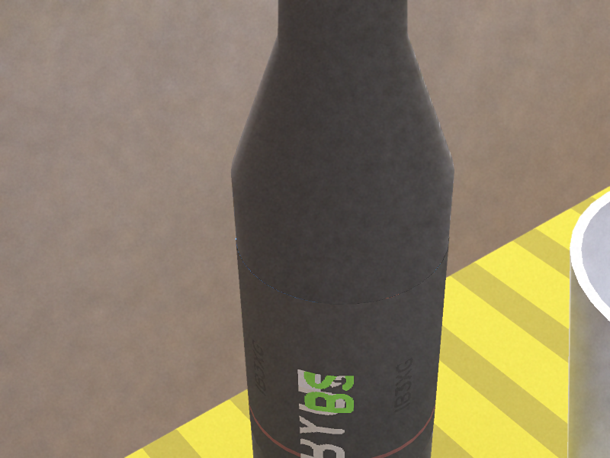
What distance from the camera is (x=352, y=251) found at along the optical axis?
0.263 metres

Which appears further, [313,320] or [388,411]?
[388,411]

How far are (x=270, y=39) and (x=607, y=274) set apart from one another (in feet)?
1.267

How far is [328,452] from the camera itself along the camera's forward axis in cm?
31.1

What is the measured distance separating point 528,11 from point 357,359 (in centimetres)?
59.8

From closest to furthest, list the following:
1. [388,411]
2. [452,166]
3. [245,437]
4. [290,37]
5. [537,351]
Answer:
[290,37], [452,166], [388,411], [245,437], [537,351]

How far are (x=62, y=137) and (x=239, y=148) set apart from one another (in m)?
0.358

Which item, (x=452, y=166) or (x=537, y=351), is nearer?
(x=452, y=166)

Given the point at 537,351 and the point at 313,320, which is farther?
the point at 537,351

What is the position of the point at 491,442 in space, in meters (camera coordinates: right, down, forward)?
(0.068, 0.078, 0.384)

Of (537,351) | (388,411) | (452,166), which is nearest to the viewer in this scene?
(452,166)

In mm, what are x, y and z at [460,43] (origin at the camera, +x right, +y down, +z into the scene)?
(117, -139, 793)

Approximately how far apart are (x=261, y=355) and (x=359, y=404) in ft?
0.102

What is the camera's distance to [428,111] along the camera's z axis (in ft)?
0.870

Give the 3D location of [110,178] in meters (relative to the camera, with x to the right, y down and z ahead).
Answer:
(-0.120, -0.031, 0.649)

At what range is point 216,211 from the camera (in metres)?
0.720

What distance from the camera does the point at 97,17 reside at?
23.10 inches

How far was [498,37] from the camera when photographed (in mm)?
818

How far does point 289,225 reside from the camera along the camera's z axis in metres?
0.263

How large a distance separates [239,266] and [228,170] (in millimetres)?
417

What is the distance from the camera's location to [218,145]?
0.692 m

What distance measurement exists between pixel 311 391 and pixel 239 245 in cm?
4.6

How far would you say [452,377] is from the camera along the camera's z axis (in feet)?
1.345
